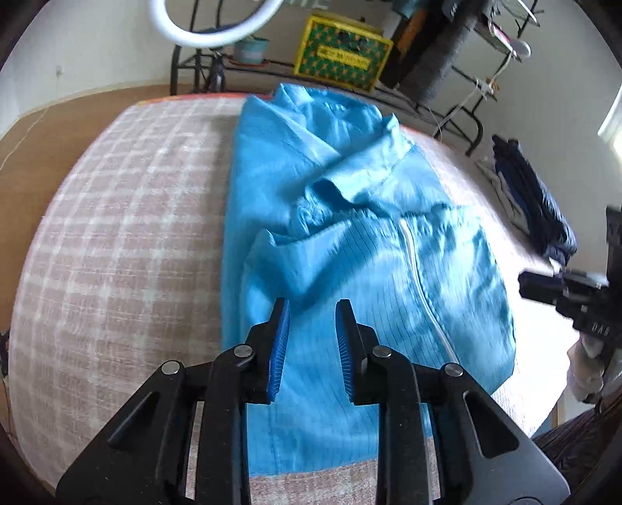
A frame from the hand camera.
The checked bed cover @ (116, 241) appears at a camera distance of 18.1 centimeters.
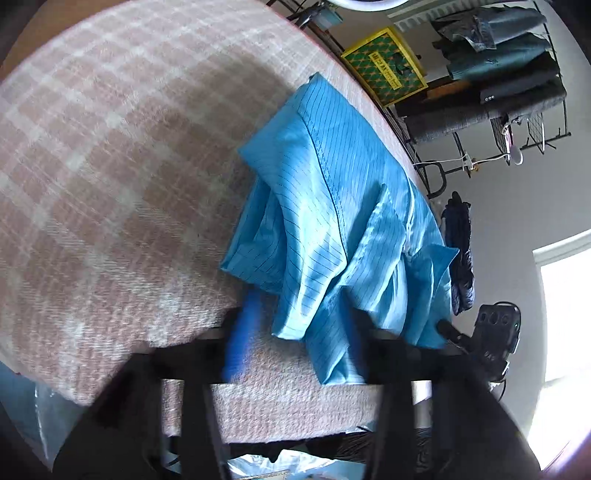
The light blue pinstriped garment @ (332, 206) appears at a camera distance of 14.1 centimeters.
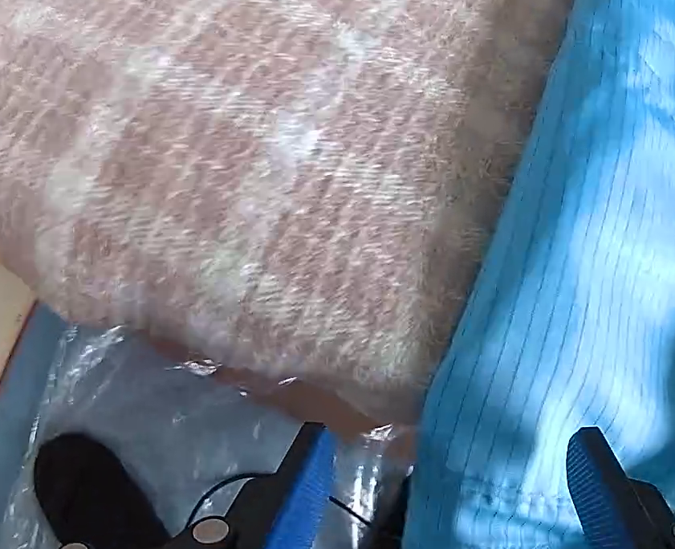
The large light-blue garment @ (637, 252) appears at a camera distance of 14.4 centimeters.
